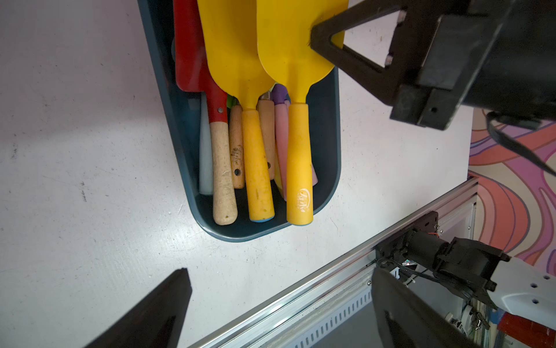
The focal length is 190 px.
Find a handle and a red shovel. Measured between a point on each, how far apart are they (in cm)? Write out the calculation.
Handle: pixel (259, 193), depth ≈ 18.1 cm
Red shovel: pixel (194, 79), depth ≈ 17.5 cm
Gap across the image ≈ 11.3 cm
Depth gap = 18.1 − 17.5 = 0.6 cm
Distance = √(gap across the image² + depth gap²) = √(11.3² + 0.6²) = 11.3 cm
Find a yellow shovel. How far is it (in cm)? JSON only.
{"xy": [286, 18], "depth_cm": 14.0}
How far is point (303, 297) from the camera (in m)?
0.326
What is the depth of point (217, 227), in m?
0.178
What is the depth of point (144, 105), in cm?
18.8
